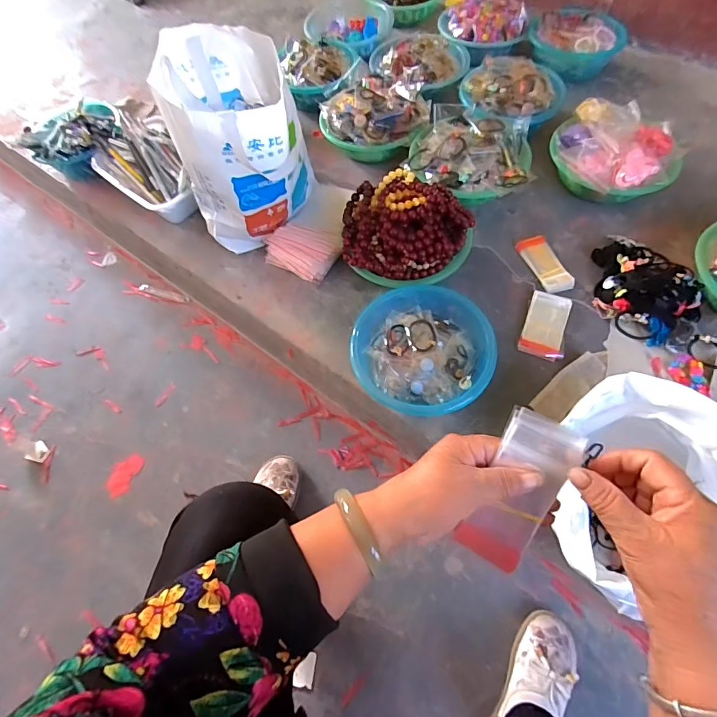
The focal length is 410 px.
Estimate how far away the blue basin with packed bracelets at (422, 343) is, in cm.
69.1
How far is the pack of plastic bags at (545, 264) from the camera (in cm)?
77.4
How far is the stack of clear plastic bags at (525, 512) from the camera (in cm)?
32.4
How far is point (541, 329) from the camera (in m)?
0.714
